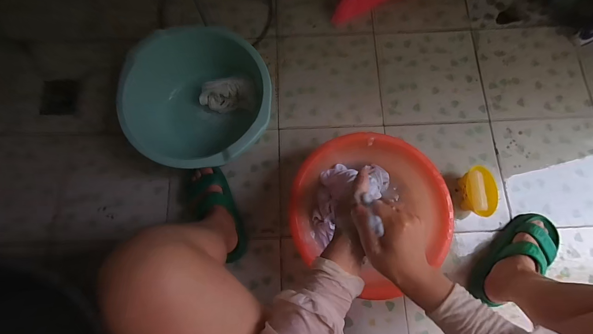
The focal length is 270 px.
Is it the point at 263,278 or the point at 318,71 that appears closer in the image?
the point at 263,278

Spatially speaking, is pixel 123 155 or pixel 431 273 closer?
pixel 431 273

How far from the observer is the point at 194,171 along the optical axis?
0.702m

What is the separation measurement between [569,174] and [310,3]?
893 millimetres

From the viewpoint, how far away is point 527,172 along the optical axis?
28.91 inches

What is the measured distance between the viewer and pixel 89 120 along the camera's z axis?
803 millimetres

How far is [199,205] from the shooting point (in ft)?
2.269

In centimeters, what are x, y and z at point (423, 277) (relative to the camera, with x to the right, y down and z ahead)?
(14.8, 13.0, 31.7)

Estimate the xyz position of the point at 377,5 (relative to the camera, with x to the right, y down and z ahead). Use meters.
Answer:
(0.252, -0.503, 0.845)

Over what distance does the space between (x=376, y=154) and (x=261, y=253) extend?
0.384 m

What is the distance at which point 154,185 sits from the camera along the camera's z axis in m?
0.744

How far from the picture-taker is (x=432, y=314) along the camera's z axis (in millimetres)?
313

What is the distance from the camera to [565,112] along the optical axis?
0.772m

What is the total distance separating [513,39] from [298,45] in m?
0.658

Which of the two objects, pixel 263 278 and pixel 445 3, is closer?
pixel 263 278

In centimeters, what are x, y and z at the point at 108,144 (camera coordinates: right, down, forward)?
(-55.5, -6.6, 80.0)

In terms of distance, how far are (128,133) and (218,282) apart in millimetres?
483

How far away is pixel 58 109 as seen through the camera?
30.60 inches

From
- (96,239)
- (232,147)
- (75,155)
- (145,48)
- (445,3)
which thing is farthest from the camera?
(96,239)

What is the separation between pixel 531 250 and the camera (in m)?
0.608

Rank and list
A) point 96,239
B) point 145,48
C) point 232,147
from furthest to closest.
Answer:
1. point 96,239
2. point 145,48
3. point 232,147

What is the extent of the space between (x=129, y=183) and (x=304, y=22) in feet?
2.378

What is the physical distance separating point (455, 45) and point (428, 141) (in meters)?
0.331
